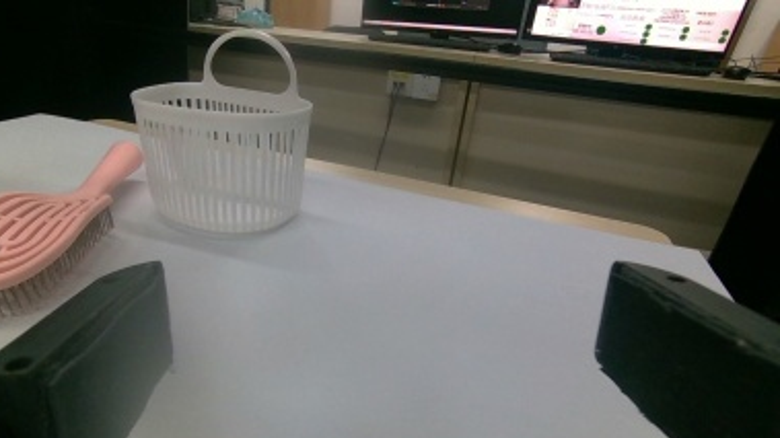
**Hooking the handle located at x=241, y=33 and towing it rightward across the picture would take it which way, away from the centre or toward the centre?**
toward the centre

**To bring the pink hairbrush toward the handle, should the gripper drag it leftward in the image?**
no

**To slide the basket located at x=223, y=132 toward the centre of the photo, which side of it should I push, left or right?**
left

